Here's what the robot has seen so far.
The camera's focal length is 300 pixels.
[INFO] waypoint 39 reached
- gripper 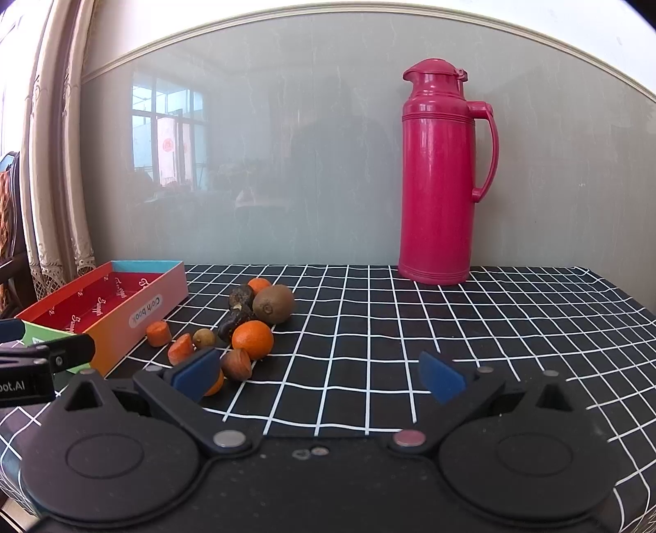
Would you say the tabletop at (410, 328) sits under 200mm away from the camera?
no

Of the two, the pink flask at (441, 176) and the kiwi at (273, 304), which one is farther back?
the pink flask

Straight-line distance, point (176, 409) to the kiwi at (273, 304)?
289mm

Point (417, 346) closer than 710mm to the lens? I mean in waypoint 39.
yes

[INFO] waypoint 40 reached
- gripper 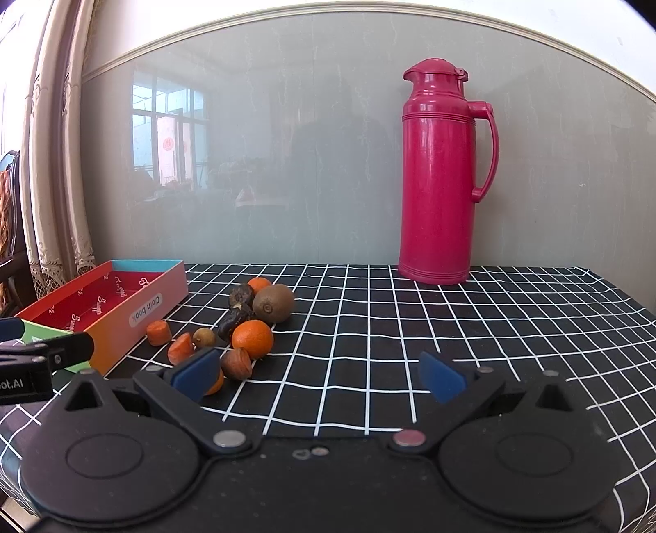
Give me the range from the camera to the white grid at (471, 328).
344mm

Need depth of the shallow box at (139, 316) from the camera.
324mm

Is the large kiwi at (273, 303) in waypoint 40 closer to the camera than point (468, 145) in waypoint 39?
yes

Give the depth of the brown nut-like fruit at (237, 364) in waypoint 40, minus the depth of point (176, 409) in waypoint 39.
196mm

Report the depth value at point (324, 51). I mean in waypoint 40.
471mm

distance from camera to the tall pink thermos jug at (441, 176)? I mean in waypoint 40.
430mm

